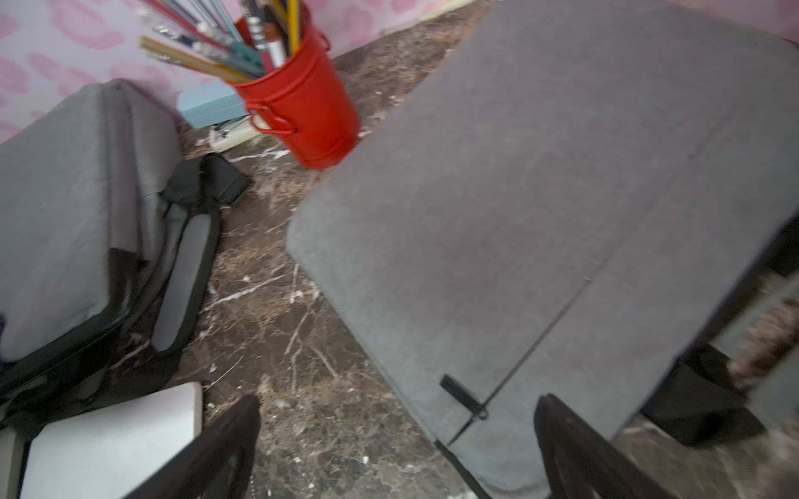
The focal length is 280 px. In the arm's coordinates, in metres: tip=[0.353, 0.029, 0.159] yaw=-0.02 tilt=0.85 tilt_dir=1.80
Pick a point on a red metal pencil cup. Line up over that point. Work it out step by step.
Red metal pencil cup: at (298, 97)
Going straight down, the gripper lands at: (443, 383)
Error right in the image ~ -0.116 m
Error up in the image ~ 0.230 m
Image right, in the arm's axes = (cos(yaw), sin(yaw)) = (cos(-0.02), sin(-0.02)) = (1.000, -0.020)
Image up, in the arm's axes = (-sin(yaw), cos(yaw)) = (0.020, 1.000)
Move = error right * image right + error up * image up = -0.116 * (1.000, -0.020) + 0.230 * (0.020, 1.000) = (-0.111, 0.232) m
New position = tip + move = (0.353, 0.029) + (-0.111, 0.232) = (0.242, 0.261) m
Distance to move = sqrt((-0.111)**2 + 0.232**2) = 0.257 m
Lined up to begin with (within 0.02 m)? 0.257 >= 0.02, so no
